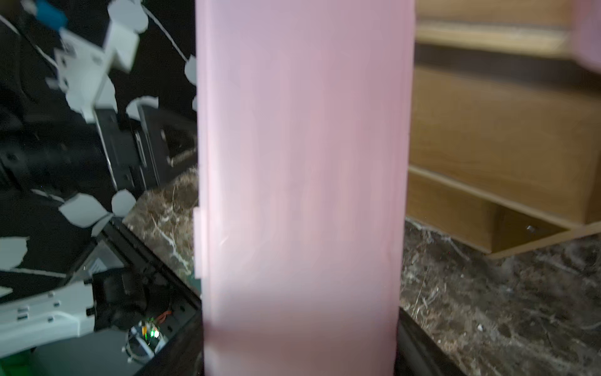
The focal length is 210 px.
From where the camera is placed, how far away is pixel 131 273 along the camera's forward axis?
0.357 m

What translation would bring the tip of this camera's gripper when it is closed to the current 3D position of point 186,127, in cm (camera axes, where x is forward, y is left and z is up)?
(9.3, 10.0, 10.4)

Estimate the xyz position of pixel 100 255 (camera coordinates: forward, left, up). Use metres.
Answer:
(0.547, 0.513, -0.155)

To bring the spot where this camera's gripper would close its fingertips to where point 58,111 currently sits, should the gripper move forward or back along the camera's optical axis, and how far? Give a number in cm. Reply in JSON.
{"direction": "forward", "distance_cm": 7.2}

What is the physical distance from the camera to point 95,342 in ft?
1.524

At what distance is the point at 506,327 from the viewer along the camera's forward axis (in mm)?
301

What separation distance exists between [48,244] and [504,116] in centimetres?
88.1

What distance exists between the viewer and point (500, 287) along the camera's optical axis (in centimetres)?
31.9

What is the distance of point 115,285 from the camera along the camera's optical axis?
332 millimetres

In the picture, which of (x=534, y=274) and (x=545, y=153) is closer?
(x=545, y=153)

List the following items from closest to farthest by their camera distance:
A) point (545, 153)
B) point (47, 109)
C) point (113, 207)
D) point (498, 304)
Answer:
point (47, 109) < point (545, 153) < point (498, 304) < point (113, 207)

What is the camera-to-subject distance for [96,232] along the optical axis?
0.563 metres

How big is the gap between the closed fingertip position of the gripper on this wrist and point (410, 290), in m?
0.331

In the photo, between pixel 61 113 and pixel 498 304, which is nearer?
pixel 61 113

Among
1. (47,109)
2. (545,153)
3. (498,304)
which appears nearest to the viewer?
(47,109)

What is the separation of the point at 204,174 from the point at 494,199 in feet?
0.913

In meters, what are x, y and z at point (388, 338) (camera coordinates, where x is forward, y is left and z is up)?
(0.073, -0.032, -0.048)

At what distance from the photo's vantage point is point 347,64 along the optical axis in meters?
0.062

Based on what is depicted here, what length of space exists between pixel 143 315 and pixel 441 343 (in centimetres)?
48.9

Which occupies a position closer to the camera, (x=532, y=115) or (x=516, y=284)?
(x=532, y=115)

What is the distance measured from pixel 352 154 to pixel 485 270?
0.409m

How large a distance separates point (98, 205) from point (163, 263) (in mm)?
240

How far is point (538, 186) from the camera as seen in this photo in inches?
8.06

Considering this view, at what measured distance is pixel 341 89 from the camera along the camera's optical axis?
0.062 meters

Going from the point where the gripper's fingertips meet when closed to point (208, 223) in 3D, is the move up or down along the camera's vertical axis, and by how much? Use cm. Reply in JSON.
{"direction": "up", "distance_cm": 4.1}

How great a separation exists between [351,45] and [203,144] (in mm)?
52

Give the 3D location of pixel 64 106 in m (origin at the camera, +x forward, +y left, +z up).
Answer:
(0.172, 0.191, 0.065)
